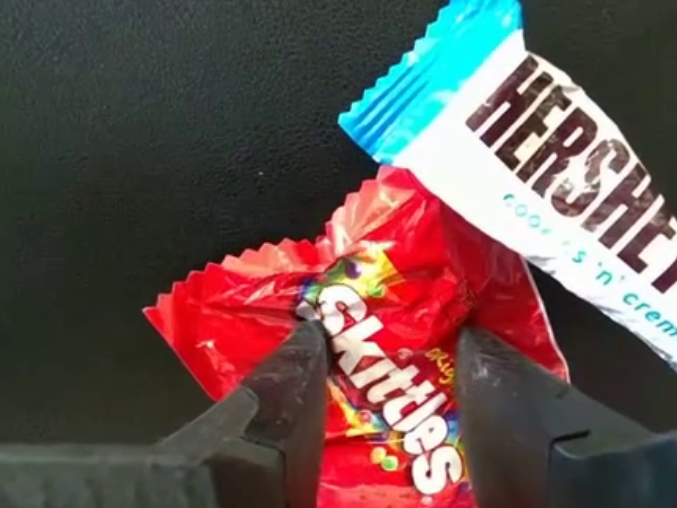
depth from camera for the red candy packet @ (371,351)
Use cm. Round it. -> Close to 11 centimetres.
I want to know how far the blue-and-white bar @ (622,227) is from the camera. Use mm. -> It's 90 millimetres away.
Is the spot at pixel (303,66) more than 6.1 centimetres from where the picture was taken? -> Yes.
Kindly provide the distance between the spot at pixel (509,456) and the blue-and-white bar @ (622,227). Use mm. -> 47 millimetres
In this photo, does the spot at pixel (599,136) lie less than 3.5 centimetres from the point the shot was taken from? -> No.
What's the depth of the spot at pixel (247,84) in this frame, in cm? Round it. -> Looks like 10 centimetres.
